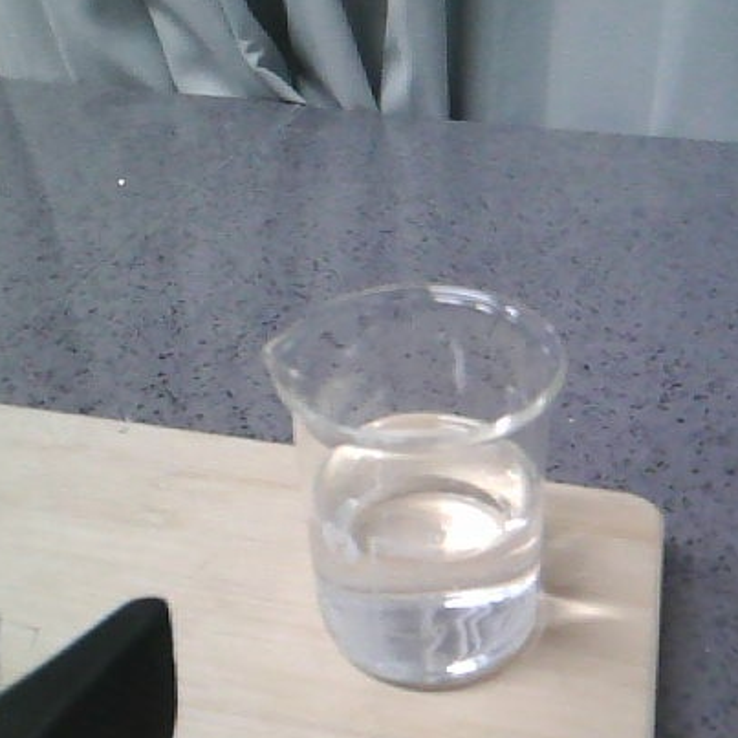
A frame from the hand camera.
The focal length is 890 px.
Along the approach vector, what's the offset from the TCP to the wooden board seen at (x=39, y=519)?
In the gripper's forward direction, the gap from the tips to the wooden board seen at (x=39, y=519) measures 8.5 centimeters.

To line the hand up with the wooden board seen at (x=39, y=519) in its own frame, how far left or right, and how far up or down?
To center the wooden board seen at (x=39, y=519) on the tool axis, the gripper moves 10.0 centimeters to the left and 2.3 centimeters down.

